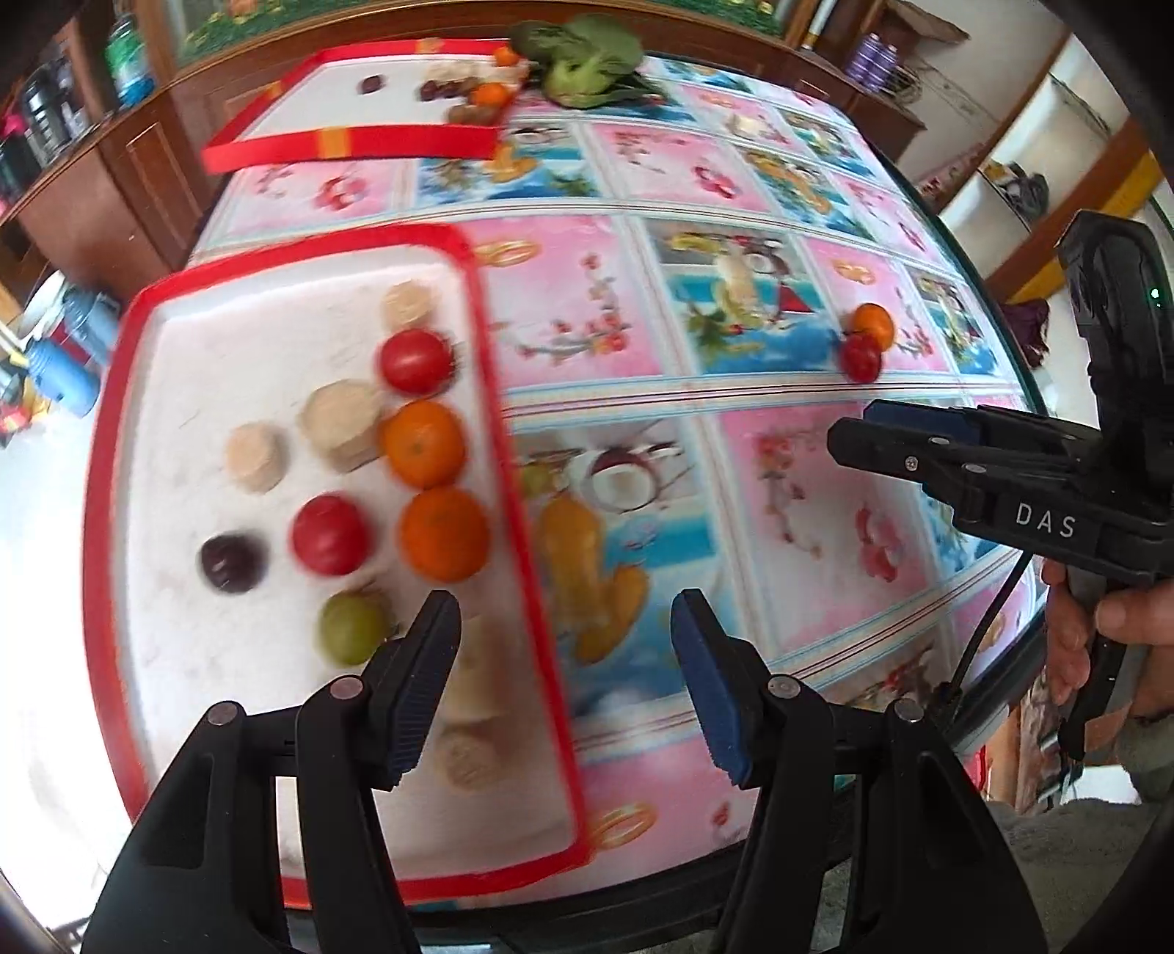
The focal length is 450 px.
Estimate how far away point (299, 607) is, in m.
0.15
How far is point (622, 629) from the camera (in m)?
0.18
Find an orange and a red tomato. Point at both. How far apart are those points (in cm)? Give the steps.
Orange: at (442, 525), depth ≈ 15.3 cm
Red tomato: at (328, 534), depth ≈ 14.5 cm
Offset in the image plane ≈ 4.2 cm
Depth offset = 15.3 - 14.5 = 0.8 cm
Straight-line distance = √(offset in the image plane² + depth offset²) = √(4.2² + 0.8²) = 4.3 cm
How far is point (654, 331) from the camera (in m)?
0.23
